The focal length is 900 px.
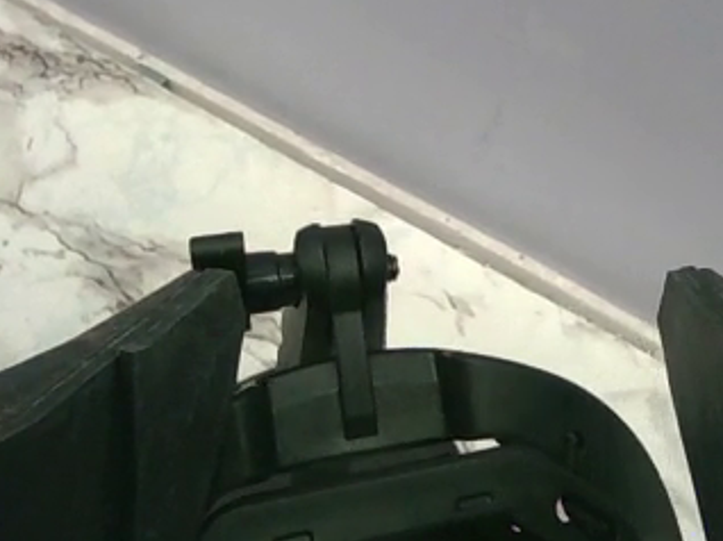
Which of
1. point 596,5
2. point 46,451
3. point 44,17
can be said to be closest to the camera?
point 46,451

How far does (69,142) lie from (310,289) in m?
0.250

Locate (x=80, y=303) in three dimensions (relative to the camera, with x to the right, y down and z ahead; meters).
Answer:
(-0.105, 0.011, 0.359)

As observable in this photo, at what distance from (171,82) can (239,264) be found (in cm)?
25.7

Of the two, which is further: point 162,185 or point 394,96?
point 162,185

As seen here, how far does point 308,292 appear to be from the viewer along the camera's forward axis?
175 mm

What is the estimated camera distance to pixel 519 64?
0.296 metres

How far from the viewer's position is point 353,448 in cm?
15.8

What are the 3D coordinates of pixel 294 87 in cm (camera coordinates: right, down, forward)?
(-2.8, -7.8, 38.0)

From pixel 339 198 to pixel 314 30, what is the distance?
75mm

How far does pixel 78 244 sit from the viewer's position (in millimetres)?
369

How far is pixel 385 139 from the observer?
373mm

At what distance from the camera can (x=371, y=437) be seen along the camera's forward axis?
0.159 m

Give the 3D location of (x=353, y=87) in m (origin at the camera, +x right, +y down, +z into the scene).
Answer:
(-0.003, -0.074, 0.357)

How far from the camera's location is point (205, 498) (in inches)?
5.51

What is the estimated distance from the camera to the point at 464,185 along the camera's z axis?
367 mm

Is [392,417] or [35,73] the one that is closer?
[392,417]

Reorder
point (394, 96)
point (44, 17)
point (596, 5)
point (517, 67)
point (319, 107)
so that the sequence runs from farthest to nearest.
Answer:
point (44, 17)
point (319, 107)
point (394, 96)
point (517, 67)
point (596, 5)

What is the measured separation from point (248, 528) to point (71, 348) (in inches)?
1.99

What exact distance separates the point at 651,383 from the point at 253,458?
24.1 centimetres

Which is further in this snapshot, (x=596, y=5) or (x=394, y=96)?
(x=394, y=96)

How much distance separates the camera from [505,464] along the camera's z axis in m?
0.152

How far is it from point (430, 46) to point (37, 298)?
17.7 cm
